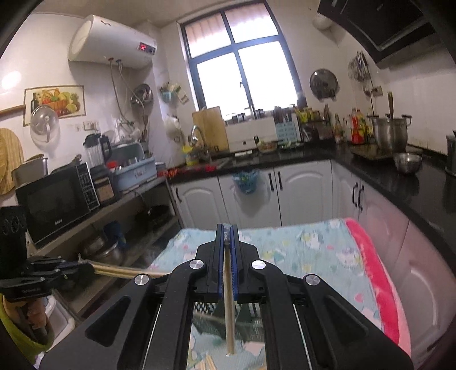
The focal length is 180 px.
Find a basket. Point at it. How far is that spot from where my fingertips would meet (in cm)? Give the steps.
Where the fingertips would meet: pixel (228, 234), depth ≈ 12.9 cm
Basket: pixel (246, 180), depth ≈ 111.1 cm
Forward = object depth − fingertip depth = 111.1 − 12.9 = 98.2 cm
Right of the fingertips ≈ 12.2 cm
Down from the fingertips ≈ -7.4 cm
Distance = √(forward² + right² + down²) = √(98.2² + 12.2² + (-7.4)²) = 99.2 cm
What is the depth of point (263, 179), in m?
1.201
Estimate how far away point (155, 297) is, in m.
0.064
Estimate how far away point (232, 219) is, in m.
1.377
